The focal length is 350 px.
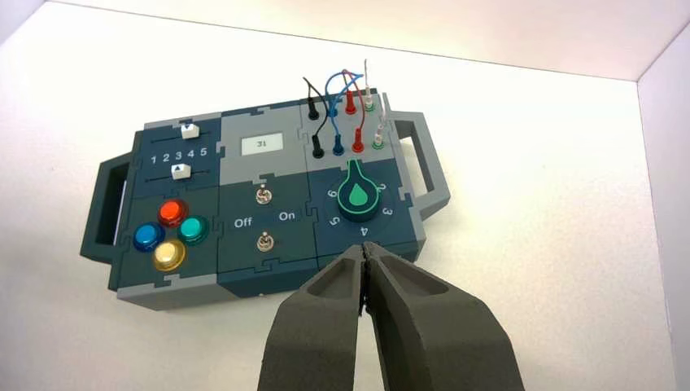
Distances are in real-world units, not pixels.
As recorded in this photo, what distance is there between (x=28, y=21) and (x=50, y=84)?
0.684ft

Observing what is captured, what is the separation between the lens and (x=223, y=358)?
37.7cm

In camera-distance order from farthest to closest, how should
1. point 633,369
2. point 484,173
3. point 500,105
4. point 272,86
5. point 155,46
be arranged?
point 155,46 → point 272,86 → point 500,105 → point 484,173 → point 633,369

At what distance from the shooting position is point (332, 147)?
0.398 metres

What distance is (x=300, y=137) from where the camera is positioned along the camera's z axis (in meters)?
0.410

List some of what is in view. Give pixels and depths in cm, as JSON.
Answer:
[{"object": "green knob", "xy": [358, 198], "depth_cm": 34.3}, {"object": "bottom switch", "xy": [264, 242], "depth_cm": 34.9}, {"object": "top switch", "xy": [263, 196], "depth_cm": 37.4}]

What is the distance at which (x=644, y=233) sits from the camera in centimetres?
41.4

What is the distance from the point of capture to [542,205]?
0.440 m

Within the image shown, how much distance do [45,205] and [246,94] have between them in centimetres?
32.7

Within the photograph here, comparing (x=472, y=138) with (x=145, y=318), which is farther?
(x=472, y=138)

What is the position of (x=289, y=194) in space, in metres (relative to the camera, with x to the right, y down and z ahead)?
(-0.059, 0.001, 0.375)

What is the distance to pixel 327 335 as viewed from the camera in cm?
7.2

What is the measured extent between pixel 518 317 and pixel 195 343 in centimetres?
36.1

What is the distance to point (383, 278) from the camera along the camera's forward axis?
0.338 ft

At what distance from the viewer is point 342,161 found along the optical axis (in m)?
0.390

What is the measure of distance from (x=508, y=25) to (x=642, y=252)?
350 millimetres

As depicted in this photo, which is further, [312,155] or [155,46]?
[155,46]

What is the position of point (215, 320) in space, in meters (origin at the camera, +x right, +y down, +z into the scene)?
(-0.147, 0.146, 0.396)
